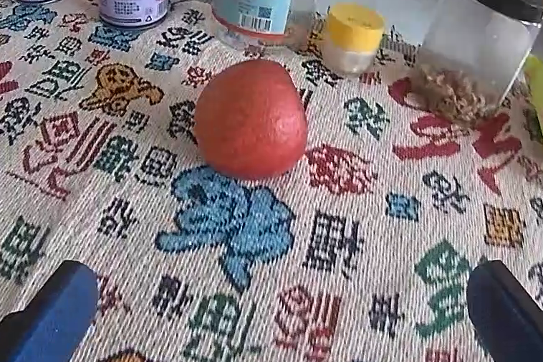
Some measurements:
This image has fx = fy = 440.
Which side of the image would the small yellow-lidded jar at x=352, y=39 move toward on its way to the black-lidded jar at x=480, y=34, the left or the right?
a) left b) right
b)
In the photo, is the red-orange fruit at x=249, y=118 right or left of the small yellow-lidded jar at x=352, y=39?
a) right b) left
b)
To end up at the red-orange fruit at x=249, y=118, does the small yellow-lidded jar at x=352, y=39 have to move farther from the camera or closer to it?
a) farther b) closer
b)
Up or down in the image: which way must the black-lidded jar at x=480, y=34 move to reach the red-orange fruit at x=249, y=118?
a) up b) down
b)
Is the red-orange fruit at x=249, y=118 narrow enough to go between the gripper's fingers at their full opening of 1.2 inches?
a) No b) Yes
a)
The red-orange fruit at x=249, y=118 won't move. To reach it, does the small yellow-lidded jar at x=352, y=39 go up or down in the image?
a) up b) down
b)
